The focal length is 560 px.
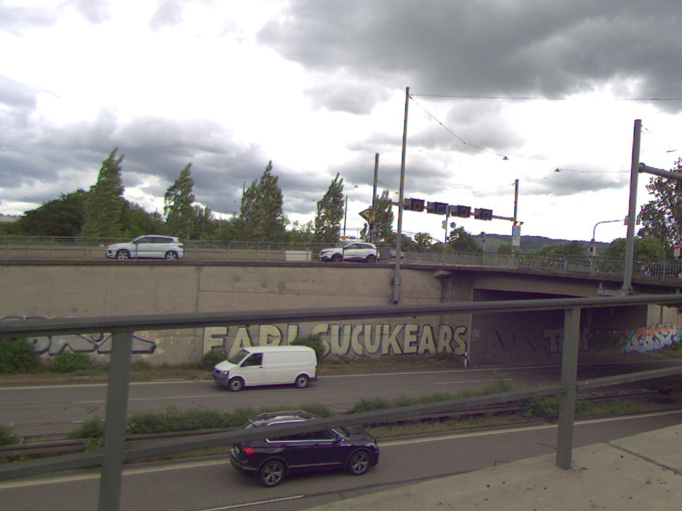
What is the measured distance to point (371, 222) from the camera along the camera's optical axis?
5029cm

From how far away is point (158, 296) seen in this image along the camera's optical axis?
107ft

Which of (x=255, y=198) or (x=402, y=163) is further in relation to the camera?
(x=255, y=198)

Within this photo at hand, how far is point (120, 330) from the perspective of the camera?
31.8m

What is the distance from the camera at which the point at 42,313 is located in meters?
30.3

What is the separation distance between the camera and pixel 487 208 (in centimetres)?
6363

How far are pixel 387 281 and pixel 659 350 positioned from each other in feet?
93.7

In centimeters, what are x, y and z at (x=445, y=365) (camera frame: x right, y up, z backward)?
(691, -701, -3662)

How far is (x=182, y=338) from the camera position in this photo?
3314 centimetres

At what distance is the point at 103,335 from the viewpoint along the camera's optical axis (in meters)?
31.5

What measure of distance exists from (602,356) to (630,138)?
73.2 ft

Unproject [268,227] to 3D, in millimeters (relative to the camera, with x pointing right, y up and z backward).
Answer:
(-6426, 2474, -52436)

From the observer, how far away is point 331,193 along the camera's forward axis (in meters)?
48.5

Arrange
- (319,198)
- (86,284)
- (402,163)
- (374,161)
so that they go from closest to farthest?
(86,284)
(402,163)
(319,198)
(374,161)

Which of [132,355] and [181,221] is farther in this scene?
[181,221]

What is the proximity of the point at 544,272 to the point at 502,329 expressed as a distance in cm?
974

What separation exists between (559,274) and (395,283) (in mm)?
10951

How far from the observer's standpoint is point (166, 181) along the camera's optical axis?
44.2 meters

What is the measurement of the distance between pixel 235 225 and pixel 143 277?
46.8 feet

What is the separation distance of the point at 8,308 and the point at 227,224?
2565 cm

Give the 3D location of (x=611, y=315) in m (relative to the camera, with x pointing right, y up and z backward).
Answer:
(24.41, -5.20, -48.63)

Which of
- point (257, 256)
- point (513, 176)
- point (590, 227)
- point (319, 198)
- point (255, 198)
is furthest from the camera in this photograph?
point (513, 176)

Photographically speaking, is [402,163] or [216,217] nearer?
[402,163]
